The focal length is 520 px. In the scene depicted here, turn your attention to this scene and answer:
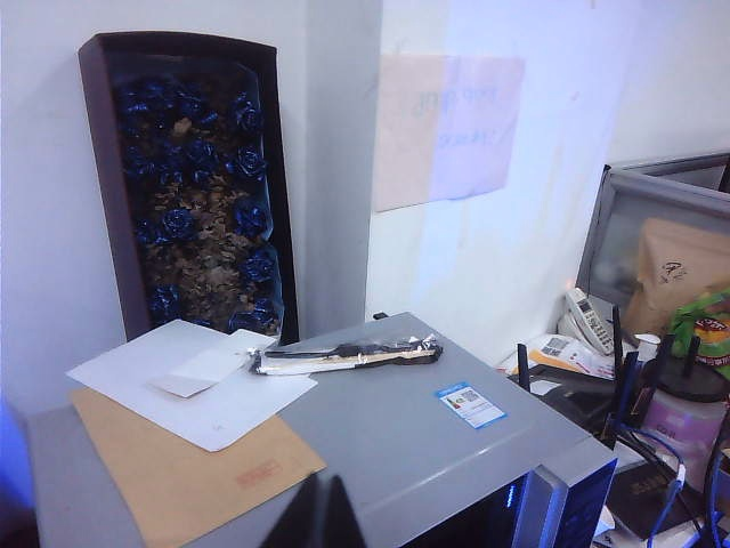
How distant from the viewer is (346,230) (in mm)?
808

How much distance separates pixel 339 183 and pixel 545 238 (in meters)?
0.468

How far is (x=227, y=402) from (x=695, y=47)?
148.0 centimetres

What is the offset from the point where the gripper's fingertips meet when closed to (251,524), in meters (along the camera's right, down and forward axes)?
(-0.082, 0.146, 0.288)

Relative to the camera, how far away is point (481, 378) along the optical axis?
577 mm

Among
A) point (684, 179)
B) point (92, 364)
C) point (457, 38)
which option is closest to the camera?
point (92, 364)

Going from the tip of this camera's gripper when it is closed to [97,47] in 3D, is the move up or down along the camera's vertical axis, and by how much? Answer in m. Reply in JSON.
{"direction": "up", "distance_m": 0.274}

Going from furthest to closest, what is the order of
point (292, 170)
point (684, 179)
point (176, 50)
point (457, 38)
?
1. point (684, 179)
2. point (292, 170)
3. point (457, 38)
4. point (176, 50)

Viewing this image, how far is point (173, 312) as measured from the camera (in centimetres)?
67.0

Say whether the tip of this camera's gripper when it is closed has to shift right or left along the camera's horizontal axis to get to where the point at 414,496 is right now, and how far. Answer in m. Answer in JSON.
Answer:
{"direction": "right", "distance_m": 0.041}

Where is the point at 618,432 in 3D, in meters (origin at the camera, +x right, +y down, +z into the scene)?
(0.384, 0.247, 0.820)

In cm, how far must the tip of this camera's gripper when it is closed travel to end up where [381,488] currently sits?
35.5

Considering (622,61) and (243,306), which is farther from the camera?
(622,61)

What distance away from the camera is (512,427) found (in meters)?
0.505

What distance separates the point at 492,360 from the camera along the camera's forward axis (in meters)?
1.088

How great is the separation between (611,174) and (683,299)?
1.172 feet

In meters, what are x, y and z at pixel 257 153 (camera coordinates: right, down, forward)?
(-0.161, -0.167, 0.710)

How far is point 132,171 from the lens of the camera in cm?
63.3

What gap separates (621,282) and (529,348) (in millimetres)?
354

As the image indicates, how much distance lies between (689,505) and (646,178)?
2.342 ft

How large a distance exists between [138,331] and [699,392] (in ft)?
2.923

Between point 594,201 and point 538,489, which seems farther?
point 594,201

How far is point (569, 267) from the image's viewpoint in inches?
44.74

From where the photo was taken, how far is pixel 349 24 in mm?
703

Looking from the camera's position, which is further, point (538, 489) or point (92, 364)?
point (92, 364)

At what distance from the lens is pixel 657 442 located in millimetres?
844

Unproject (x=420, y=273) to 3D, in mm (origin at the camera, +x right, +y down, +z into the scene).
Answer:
(75, -3, 856)
